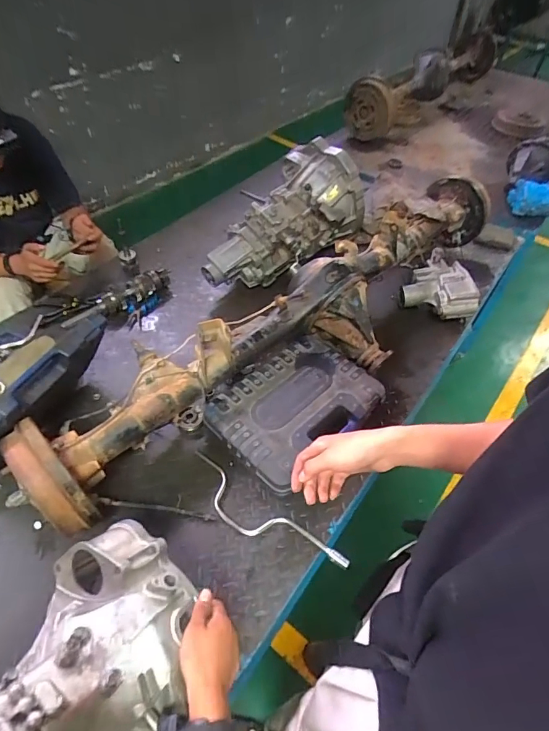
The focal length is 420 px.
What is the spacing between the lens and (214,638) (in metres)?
0.524

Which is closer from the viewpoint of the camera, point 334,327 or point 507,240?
point 334,327

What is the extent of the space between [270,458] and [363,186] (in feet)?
3.032

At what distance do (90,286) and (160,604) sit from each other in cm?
112.1

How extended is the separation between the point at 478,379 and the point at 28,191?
2184 millimetres

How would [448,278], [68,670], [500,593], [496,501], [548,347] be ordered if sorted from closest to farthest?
[500,593], [496,501], [68,670], [448,278], [548,347]

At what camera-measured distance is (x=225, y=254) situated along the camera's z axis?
49.01 inches

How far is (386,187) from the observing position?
1660 millimetres

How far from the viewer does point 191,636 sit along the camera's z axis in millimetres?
522

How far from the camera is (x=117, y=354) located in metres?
1.181

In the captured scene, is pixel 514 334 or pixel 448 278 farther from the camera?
pixel 514 334

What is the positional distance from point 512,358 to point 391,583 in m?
1.941

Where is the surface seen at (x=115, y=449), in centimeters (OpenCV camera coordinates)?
(-31.3, 16.4, 81.8)

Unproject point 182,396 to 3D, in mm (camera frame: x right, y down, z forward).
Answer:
(-195, 66, 881)

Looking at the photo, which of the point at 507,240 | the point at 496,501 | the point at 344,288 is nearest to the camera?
the point at 496,501

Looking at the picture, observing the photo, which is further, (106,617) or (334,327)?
(334,327)

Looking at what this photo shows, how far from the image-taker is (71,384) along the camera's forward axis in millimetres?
1081

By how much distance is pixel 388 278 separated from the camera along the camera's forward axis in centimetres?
136.6

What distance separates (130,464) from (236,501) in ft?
0.871

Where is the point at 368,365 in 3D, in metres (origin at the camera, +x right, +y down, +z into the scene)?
(0.239, -0.001, 1.056)

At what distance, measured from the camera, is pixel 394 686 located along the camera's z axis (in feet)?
1.466

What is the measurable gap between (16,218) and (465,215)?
1559 mm

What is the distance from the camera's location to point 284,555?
2.713 ft
